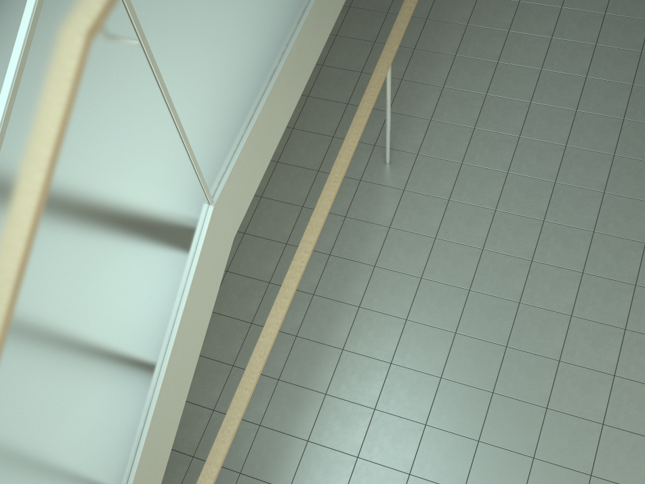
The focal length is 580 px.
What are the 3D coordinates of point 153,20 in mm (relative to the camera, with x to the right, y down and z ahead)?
(-457, -568, 1796)

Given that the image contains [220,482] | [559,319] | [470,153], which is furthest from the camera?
[470,153]

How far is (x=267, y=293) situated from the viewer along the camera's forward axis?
13.0 ft

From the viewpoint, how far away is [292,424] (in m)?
3.40

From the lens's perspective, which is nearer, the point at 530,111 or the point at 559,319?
the point at 559,319

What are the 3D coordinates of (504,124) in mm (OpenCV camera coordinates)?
(1305, -797, 4580)

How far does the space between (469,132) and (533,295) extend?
4.55 feet

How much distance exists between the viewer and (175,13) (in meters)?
1.89

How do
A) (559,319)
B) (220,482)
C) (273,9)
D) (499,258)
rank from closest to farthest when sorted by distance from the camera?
(273,9) < (220,482) < (559,319) < (499,258)

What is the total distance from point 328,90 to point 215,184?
2848 mm

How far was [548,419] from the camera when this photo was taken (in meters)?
3.26

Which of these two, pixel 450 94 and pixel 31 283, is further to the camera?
pixel 450 94

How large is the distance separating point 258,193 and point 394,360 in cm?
165

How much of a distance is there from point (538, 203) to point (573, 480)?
1.90 metres

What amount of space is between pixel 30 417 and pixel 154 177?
0.81 m

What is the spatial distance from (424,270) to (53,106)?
2.83 m

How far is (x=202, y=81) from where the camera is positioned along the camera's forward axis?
2086 mm

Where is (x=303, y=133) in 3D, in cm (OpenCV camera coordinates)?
(-15, -77, 474)

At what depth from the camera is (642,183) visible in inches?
164

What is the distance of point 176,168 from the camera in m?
2.02

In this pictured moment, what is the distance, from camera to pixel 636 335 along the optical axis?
352 cm

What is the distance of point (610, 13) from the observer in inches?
200
